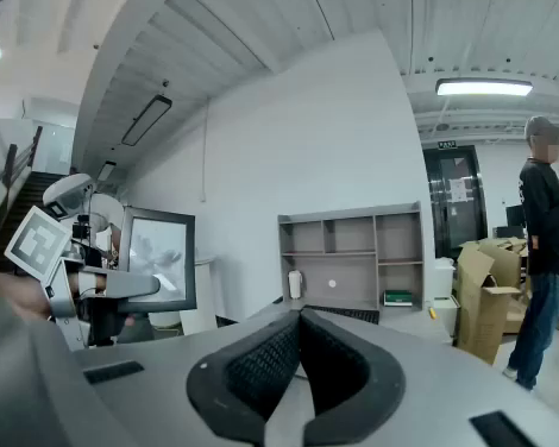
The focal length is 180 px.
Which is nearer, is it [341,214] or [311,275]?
[341,214]

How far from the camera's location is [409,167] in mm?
900

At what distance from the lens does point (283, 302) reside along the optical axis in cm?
119.0

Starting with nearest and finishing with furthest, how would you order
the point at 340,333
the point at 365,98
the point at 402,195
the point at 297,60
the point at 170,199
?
1. the point at 340,333
2. the point at 402,195
3. the point at 365,98
4. the point at 297,60
5. the point at 170,199

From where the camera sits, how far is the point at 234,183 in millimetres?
1619

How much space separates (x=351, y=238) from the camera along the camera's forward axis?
3.573 feet

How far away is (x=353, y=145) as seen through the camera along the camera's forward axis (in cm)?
108.0

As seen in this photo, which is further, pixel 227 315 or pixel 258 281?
pixel 227 315

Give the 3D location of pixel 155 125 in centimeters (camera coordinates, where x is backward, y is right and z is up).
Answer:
(-229.0, -192.6, 146.9)

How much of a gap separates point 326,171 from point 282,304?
955mm

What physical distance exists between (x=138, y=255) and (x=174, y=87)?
2.435 meters

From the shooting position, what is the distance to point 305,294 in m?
1.255

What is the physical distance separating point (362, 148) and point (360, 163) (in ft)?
0.359

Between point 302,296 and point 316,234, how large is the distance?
1.556 feet

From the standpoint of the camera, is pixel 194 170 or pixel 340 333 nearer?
pixel 340 333

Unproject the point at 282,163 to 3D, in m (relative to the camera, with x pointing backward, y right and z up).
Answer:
(-1.361, 0.018, 0.469)

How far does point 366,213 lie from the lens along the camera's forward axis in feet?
3.165

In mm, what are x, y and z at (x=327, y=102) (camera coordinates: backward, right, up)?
(-1175, 347, 921)

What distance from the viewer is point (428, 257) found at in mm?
838

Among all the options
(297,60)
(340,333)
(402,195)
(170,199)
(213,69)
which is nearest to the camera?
(340,333)

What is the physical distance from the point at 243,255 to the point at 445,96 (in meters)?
3.132

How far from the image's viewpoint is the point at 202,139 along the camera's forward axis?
6.324 feet

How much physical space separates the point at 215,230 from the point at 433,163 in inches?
147.21
